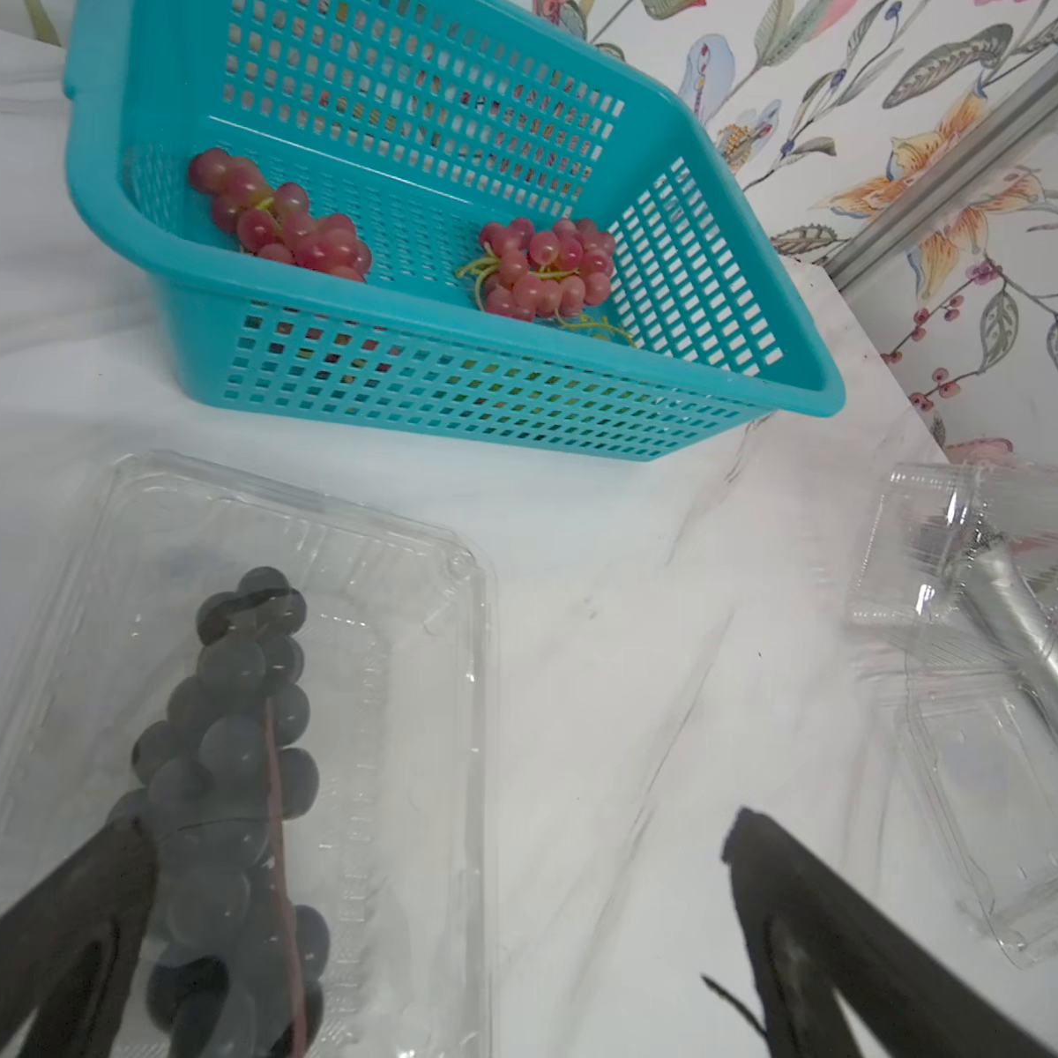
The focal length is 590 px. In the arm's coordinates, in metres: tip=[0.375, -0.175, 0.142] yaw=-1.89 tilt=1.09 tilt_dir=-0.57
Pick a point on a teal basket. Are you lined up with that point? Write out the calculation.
Teal basket: at (431, 384)
Spot straight below the gripper: (278, 887)
Gap right in the picture ≈ 0.028 m
Gap up in the picture ≈ 0.173 m
Picture right, in the arm's axes = (cos(yaw), sin(yaw)) = (cos(-1.89), sin(-1.89)) = (-0.314, -0.949)
Picture up, in the arm's axes = (-sin(yaw), cos(yaw)) = (0.949, -0.314)
Move = gap right · picture right + gap up · picture up = 0.028 · (-0.314, -0.949) + 0.173 · (0.949, -0.314) = (0.155, -0.081) m
New position = tip + move = (0.375, -0.175) + (0.155, -0.081) = (0.530, -0.256) m
Distance to move = √(0.155² + (-0.081)²) = 0.175 m
Lined up (within 0.02 m)? 0.175 ≥ 0.02, so no
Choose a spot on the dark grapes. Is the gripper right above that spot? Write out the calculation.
Dark grapes: at (237, 733)
Spot straight below the gripper: (278, 887)
Gap right in the picture ≈ -0.026 m
Gap up in the picture ≈ 0.034 m
Picture right, in the arm's axes = (cos(yaw), sin(yaw)) = (cos(-1.89), sin(-1.89)) = (-0.314, -0.949)
Picture up, in the arm's axes = (-sin(yaw), cos(yaw)) = (0.949, -0.314)
Move = gap right · picture right + gap up · picture up = -0.026 · (-0.314, -0.949) + 0.034 · (0.949, -0.314) = (0.040, 0.014) m
New position = tip + move = (0.375, -0.175) + (0.040, 0.014) = (0.415, -0.161) m
Distance to move = √(0.040² + 0.014²) = 0.042 m
Lined up (within 0.02 m)? 0.042 ≥ 0.02, so no
